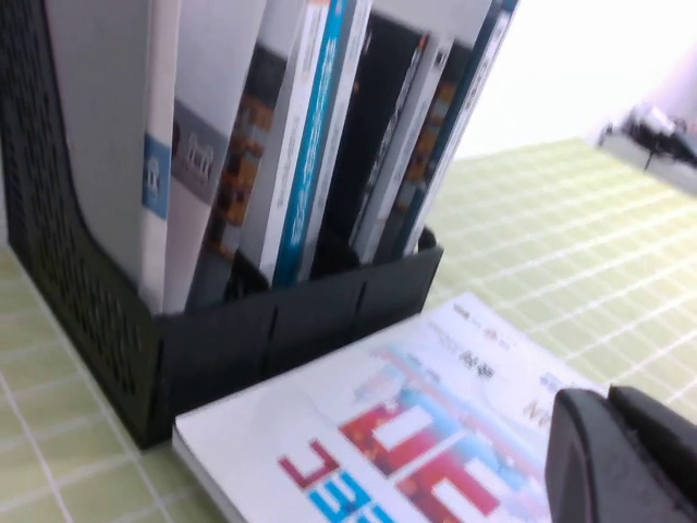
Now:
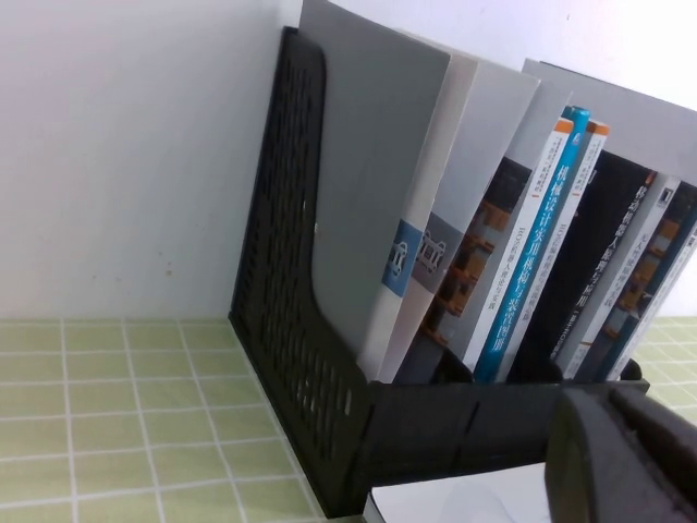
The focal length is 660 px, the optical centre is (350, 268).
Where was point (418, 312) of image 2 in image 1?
[198, 226]
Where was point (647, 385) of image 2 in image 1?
[441, 251]
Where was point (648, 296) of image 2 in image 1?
[432, 167]
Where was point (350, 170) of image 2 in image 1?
[84, 73]
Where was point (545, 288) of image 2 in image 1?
[334, 171]
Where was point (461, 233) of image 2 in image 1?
[226, 136]
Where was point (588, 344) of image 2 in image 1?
[383, 223]
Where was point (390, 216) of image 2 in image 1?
[134, 128]
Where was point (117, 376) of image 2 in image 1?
out of view
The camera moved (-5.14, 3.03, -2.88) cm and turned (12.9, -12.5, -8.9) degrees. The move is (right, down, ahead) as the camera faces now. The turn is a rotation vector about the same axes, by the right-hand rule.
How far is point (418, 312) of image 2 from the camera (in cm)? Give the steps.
In image 1: (198, 226)
Lens distortion: small
With the camera's turn undone = (198, 226) rotated by (-12.9, 12.5, 8.9) degrees = (341, 363)
Shift in x = 341 − 418 = -77 px
Pixels from centre = 341 − 350 = -9 px
Depth = (focal length × move right − pixels from centre × move ahead) / shift = (660 × (-5.14) − (-9) × (-2.88)) / (-77) = (-3392.4 − 25.92) / (-77) = -3418.32 / (-77) = 44.4 cm
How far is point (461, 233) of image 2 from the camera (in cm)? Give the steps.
In image 1: (226, 136)
Lens distortion: small
With the camera's turn undone = (226, 136) rotated by (-12.9, 12.5, 8.9) degrees = (382, 281)
Shift in x = 382 − 461 = -79 px
Pixels from centre = 382 − 350 = 32 px
Depth = (focal length × move right − pixels from centre × move ahead) / shift = (660 × (-5.14) − 32 × (-2.88)) / (-79) = (-3392.4 − (-92.16)) / (-79) = -3300.24 / (-79) = 41.8 cm
